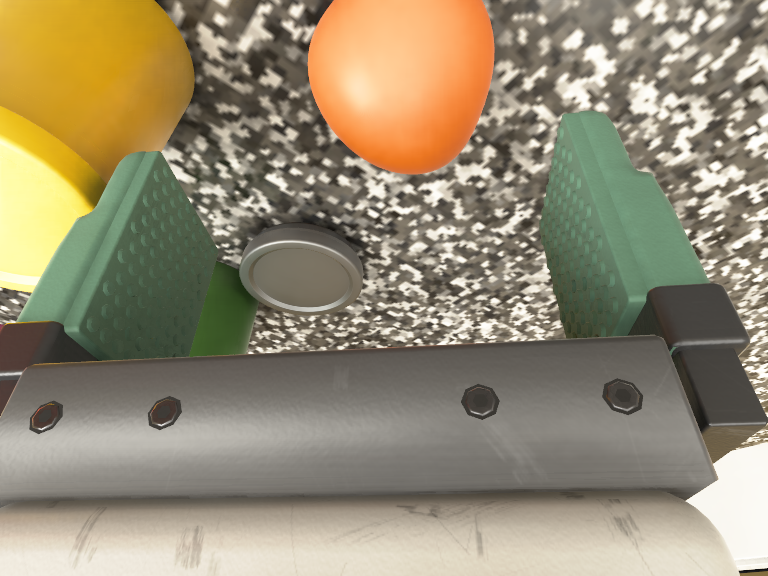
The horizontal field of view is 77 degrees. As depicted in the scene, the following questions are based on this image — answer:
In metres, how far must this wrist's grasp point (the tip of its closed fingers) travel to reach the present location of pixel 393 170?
0.026

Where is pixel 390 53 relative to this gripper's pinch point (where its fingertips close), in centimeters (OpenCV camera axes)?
(0.7, -3.4, -0.5)

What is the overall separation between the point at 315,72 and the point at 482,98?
0.049 meters

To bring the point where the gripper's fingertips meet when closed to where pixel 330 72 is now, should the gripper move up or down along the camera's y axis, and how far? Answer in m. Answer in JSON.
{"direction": "up", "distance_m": 0.032}

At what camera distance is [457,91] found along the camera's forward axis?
5.25 inches

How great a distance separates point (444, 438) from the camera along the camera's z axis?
0.199ft

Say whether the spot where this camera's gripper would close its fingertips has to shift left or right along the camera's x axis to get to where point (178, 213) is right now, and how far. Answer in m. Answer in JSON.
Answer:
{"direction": "left", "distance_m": 0.048}

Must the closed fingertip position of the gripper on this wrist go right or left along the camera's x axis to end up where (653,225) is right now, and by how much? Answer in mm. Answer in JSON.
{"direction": "right", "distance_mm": 53}

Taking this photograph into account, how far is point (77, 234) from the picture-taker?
102 millimetres

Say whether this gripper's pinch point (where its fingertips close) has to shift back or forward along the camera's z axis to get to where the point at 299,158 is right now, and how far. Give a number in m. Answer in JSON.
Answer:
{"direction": "forward", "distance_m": 0.081}

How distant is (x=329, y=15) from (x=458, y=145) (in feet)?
0.166

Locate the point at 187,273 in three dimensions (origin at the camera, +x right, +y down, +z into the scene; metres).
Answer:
(-0.051, -0.004, 0.127)

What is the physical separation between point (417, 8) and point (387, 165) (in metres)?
0.042

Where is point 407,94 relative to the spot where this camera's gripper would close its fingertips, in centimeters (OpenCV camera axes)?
(1.1, -2.6, -0.1)

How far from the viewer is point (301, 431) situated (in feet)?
0.208

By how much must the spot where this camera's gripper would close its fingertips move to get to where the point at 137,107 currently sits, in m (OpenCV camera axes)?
(-0.067, -0.027, 0.013)

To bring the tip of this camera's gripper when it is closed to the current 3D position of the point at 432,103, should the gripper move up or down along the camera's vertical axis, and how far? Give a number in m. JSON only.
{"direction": "up", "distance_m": 0.024}

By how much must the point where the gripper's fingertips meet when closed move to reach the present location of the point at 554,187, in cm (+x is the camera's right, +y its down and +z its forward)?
(4.7, 0.1, -1.0)

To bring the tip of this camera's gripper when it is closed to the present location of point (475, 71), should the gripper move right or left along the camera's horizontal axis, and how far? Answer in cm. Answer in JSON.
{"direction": "right", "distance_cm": 3.1}

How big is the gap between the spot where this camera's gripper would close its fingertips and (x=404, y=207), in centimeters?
10.5
